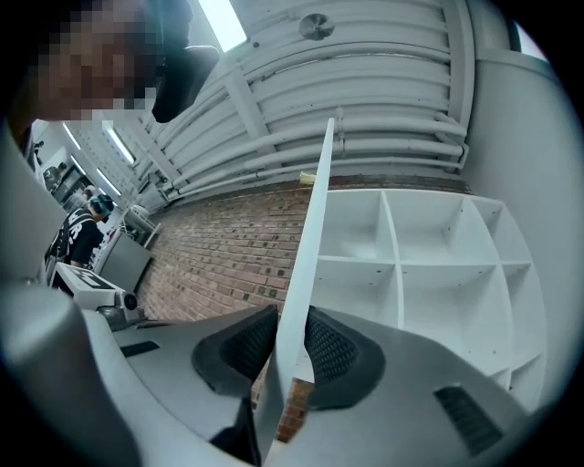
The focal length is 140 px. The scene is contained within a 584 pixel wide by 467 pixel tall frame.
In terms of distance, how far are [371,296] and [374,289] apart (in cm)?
3.2

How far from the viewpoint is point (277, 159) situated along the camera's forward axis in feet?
3.640

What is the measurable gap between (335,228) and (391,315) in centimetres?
49.8

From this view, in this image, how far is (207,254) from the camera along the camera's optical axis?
1.054 metres

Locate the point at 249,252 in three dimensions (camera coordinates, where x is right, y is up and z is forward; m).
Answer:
(-0.296, -0.103, 0.924)

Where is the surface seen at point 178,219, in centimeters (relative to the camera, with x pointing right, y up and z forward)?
(-174.0, 27.4, 174.7)

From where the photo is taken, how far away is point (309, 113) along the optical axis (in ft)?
3.407

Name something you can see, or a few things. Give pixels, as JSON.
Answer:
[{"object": "desks", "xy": [126, 263]}]

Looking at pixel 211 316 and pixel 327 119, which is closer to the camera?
pixel 211 316

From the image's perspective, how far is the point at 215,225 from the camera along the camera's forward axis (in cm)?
126.0

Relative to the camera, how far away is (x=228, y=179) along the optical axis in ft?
4.718

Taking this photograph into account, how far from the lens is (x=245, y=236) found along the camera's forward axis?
1.024 m

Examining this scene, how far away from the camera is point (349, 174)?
3.683ft

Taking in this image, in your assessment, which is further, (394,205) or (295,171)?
(295,171)

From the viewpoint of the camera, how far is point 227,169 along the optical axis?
133.2 cm

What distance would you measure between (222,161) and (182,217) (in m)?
1.117

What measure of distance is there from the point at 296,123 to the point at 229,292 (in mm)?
1574

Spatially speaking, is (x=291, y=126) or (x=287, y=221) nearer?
(x=287, y=221)
